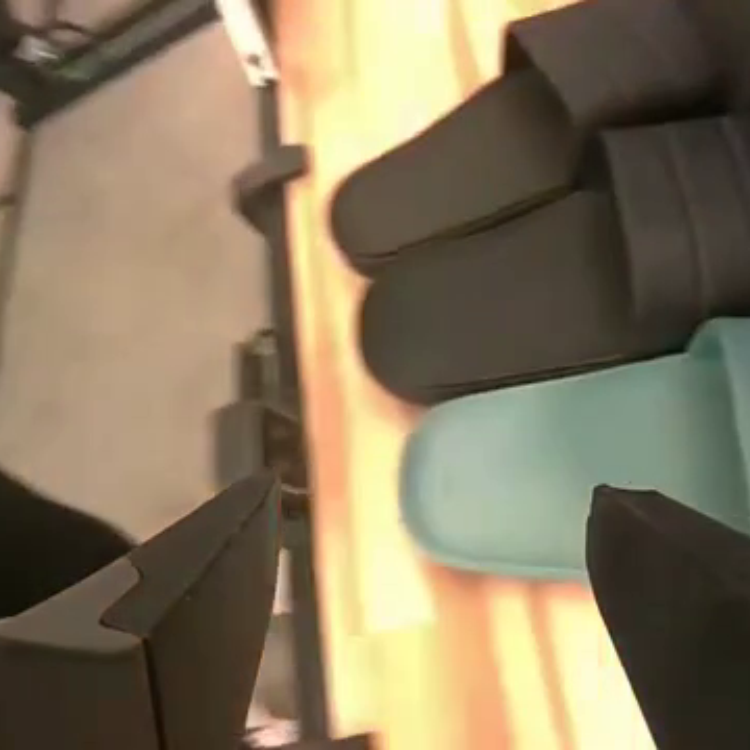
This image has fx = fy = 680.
Find a teal slide and give the pixel.
=> 740,440
